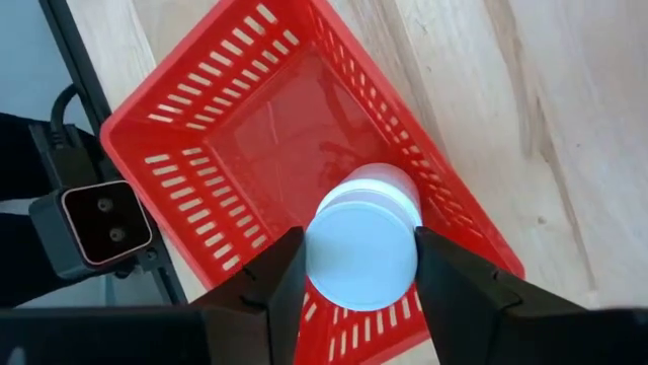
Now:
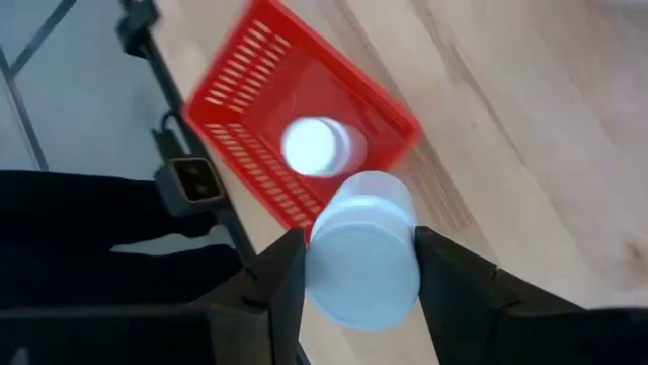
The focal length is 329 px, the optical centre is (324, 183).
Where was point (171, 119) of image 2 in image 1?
[76, 106]
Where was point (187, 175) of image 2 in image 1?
[95, 215]
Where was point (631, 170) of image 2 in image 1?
out of view
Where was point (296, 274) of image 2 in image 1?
on the gripper
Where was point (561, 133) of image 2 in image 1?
out of view
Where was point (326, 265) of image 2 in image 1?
moved
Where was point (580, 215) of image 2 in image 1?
out of view
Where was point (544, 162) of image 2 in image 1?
[621, 291]
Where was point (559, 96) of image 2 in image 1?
out of view
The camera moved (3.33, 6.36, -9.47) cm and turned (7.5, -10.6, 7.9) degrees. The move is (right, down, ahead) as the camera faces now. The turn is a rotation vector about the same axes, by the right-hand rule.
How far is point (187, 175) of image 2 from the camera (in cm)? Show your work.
In image 1: (95, 215)
Lens distortion: small
With the camera's turn undone = (95, 215) rotated by (-7.5, 10.6, -7.9) degrees = (180, 279)
Disparity in y = 279 - 175 = 104 px
Pixels from centre = 279 - 183 = 96 px
Depth = (focal length * move down - pixels from centre * move ahead) / disparity = (329 * 6.36 - 96 * (-9.47)) / 104 = (2092.44 - (-909.12)) / 104 = 3001.56 / 104 = 28.9 cm
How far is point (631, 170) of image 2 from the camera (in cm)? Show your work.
In image 1: out of view, so can't triangulate
Depth by eye ≈ 20.2 cm
